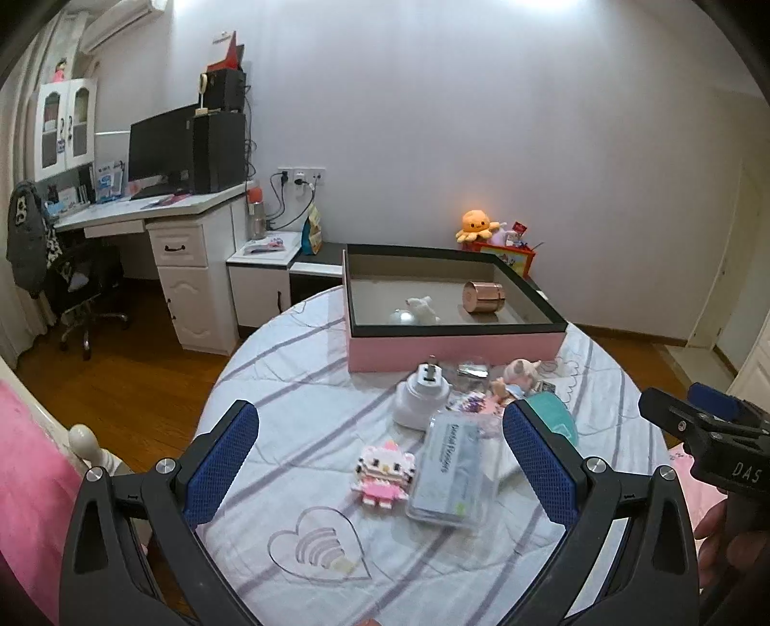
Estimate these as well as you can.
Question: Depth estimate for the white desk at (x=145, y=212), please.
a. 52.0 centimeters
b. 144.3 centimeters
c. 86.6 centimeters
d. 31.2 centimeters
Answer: c.

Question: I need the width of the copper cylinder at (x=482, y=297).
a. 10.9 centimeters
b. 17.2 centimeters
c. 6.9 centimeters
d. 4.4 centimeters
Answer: d.

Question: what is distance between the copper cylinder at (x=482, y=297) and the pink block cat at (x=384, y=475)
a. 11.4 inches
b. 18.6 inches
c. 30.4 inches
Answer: a.

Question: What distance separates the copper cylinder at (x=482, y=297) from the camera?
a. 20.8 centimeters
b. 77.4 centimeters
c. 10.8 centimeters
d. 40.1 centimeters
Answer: d.

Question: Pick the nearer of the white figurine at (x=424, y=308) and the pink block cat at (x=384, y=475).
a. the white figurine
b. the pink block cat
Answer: b.

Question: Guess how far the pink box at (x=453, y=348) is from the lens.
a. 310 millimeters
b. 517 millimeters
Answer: a.

